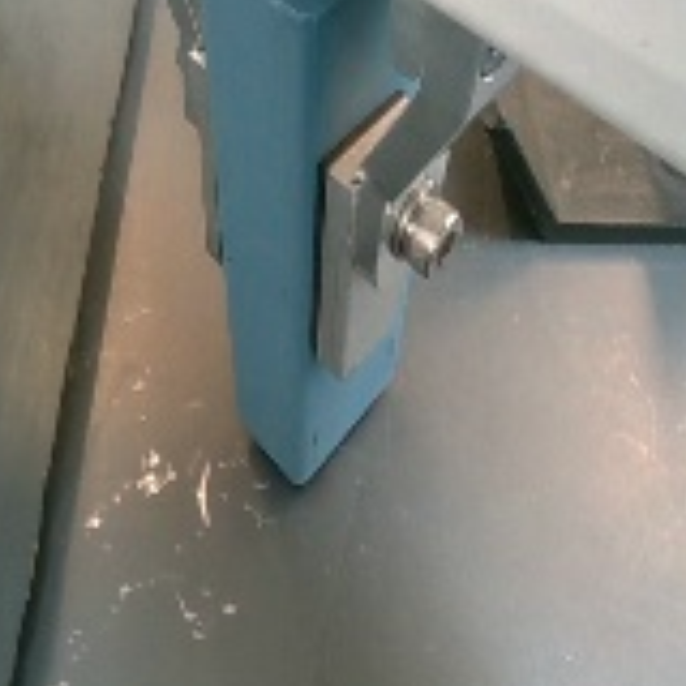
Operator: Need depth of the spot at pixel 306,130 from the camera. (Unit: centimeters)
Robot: The spot at pixel 306,130 sits about 11.6 cm away.
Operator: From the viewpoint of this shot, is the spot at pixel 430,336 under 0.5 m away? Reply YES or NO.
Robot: YES.
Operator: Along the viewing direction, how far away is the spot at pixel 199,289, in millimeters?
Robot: The camera is 211 mm from the spot at pixel 199,289.
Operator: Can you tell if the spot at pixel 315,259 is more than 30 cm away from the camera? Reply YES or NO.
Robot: NO.
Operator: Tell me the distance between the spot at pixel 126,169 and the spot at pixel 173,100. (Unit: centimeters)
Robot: I get 3.2 cm.
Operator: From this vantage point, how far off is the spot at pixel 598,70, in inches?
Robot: I'd say 2.7 in.
